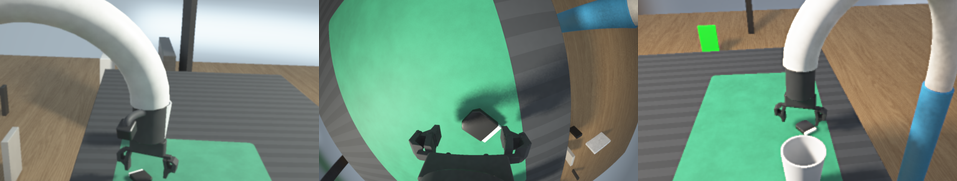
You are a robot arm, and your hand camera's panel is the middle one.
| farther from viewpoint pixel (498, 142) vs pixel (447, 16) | pixel (498, 142) |
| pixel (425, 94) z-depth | 15.8cm |
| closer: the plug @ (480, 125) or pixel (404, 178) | the plug @ (480, 125) |
